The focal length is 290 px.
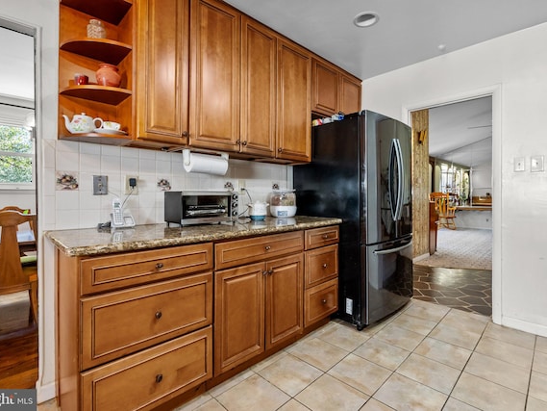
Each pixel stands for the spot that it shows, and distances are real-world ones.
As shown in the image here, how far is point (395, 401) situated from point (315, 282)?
2.90 ft

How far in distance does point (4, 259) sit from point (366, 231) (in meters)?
2.82

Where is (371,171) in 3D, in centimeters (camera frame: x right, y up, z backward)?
(78, 27, -224)

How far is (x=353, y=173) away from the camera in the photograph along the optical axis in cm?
228

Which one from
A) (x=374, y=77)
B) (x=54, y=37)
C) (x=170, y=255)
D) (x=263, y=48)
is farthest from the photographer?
(x=374, y=77)

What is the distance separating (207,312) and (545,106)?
2849 millimetres

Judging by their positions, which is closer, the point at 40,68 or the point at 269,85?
the point at 40,68

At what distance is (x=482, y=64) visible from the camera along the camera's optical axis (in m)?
2.46

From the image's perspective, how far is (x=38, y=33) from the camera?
1.56 m

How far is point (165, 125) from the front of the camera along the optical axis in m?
1.68

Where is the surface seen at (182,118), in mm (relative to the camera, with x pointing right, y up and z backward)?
(-559, 532, -1760)

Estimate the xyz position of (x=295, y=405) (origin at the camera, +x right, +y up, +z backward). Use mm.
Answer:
(115, -1030, -1468)

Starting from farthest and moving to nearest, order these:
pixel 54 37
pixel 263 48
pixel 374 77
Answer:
pixel 374 77 → pixel 263 48 → pixel 54 37

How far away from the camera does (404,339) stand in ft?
7.08

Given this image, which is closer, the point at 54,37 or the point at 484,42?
the point at 54,37

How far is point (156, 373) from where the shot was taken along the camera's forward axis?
1324mm

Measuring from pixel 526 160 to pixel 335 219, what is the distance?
159 centimetres

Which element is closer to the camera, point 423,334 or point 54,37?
point 54,37

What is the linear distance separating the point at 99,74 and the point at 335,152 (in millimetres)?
1739

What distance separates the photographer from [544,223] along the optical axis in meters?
2.18

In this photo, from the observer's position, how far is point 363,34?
92.1 inches

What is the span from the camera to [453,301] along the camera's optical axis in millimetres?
2920

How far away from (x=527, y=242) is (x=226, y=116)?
255cm
